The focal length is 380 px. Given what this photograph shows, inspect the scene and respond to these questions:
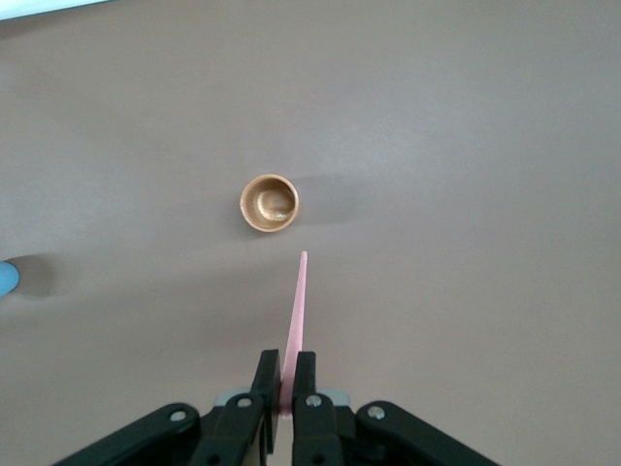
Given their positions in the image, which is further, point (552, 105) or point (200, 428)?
point (552, 105)

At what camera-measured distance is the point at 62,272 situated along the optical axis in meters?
0.663

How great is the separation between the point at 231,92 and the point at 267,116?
2.79 inches

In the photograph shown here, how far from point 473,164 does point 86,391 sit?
0.803 metres

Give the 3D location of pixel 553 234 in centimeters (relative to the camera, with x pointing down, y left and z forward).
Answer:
(0.0, -41.3, 63.9)

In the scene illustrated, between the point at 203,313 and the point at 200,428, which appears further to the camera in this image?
the point at 203,313

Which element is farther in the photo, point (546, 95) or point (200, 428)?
point (546, 95)

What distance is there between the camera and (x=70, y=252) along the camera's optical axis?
65.9 centimetres

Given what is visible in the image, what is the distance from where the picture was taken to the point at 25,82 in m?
0.628

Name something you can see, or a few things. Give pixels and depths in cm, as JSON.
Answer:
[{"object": "chopstick", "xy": [297, 300], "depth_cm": 25.3}, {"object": "orange-brown cup", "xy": [270, 202], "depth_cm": 61.1}]

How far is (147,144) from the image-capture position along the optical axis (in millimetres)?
635

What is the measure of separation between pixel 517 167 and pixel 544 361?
349 mm

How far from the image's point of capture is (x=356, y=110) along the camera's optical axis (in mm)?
622

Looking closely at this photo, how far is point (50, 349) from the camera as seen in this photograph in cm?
68.0

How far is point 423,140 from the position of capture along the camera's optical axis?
62.6 centimetres

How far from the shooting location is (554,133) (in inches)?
24.41

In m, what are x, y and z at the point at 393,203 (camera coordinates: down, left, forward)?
(-0.053, -0.137, 0.639)

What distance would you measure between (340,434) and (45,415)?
82.7cm
